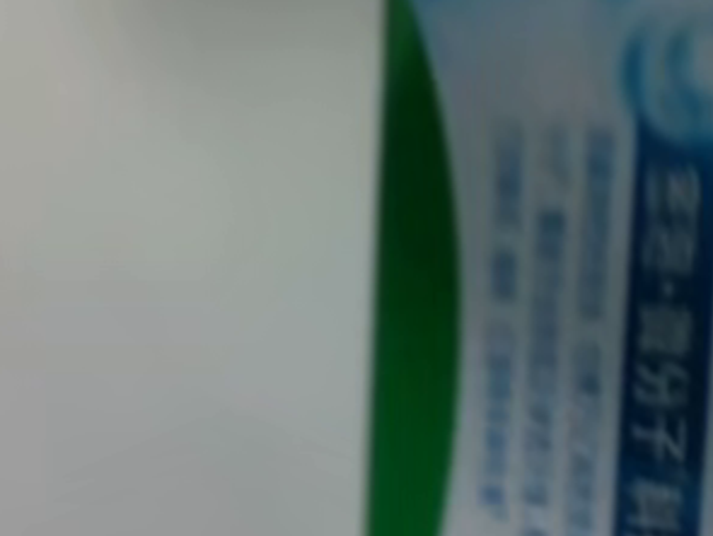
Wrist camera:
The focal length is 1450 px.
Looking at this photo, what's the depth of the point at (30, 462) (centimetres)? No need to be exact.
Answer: roughly 23 cm
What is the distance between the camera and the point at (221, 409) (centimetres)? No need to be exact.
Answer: roughly 22 cm
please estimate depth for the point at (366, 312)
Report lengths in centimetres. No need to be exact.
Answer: roughly 21 cm
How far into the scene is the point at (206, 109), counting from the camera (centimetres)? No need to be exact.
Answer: roughly 21 cm
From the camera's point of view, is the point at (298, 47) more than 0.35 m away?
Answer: no
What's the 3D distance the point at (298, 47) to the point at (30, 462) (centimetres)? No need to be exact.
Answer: roughly 8 cm
